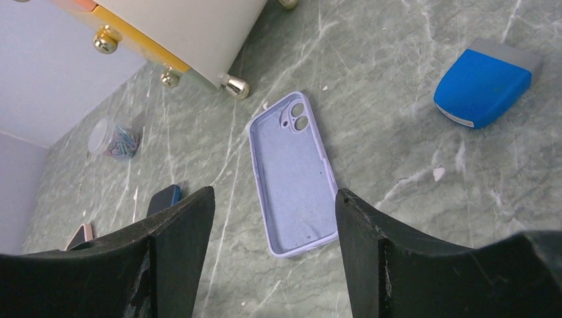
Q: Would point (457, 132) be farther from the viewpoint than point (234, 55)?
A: no
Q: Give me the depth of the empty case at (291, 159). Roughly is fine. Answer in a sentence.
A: The depth of the empty case at (291, 159) is 279 millimetres.
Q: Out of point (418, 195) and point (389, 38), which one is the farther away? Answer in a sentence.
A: Of point (418, 195) and point (389, 38), the more distant from the viewpoint is point (389, 38).
